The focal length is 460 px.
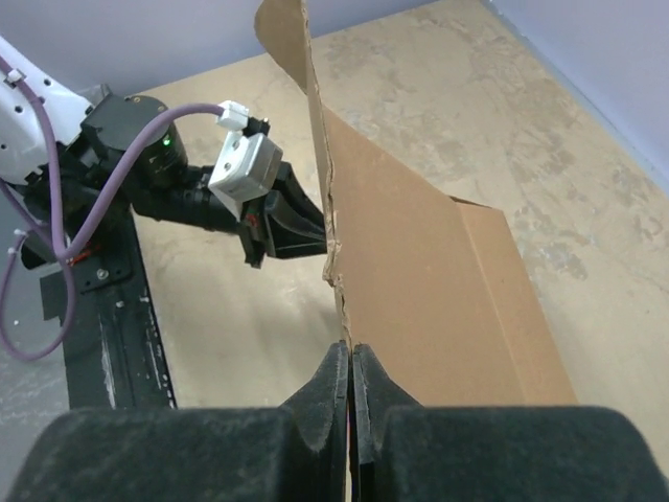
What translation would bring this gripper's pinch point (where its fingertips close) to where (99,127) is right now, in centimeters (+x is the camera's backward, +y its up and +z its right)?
(-20.9, 12.3, -18.5)

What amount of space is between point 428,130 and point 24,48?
62.5cm

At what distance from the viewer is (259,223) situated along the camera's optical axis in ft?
1.297

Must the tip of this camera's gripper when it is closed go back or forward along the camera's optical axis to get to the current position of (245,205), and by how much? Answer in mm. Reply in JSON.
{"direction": "forward", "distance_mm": 231}

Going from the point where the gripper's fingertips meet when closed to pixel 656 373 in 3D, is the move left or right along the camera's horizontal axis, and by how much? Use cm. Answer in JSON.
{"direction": "right", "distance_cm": 36.5}

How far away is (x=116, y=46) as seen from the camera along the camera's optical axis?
74.9 cm

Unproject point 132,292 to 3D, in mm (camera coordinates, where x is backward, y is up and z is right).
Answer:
(-602, -54, -262)

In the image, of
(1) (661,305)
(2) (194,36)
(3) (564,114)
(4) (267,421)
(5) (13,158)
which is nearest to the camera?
(4) (267,421)

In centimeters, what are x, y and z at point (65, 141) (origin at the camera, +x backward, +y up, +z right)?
(-40.4, 9.4, -23.2)

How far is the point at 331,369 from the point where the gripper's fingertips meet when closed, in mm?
36

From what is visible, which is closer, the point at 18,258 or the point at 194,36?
the point at 18,258

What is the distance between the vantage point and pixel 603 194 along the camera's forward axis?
2.034ft

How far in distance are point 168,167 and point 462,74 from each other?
1.853 ft

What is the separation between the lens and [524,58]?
2.522 ft

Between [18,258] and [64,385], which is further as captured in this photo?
[18,258]

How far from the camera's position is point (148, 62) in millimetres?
789

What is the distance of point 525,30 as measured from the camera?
31.60 inches

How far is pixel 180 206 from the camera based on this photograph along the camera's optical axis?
0.416 meters

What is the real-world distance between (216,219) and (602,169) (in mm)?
553

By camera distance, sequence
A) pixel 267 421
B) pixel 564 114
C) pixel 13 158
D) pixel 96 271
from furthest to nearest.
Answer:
pixel 564 114
pixel 96 271
pixel 13 158
pixel 267 421

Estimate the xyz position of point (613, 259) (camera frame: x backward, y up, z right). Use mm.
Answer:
(-570, -12, 364)

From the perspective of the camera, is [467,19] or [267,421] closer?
[267,421]

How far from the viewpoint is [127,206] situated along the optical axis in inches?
17.65

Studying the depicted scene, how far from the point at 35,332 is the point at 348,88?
0.574 metres

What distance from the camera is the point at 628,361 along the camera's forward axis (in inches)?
19.90

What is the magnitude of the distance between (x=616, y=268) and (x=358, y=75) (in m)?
0.502

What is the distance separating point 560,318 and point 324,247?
0.308 meters
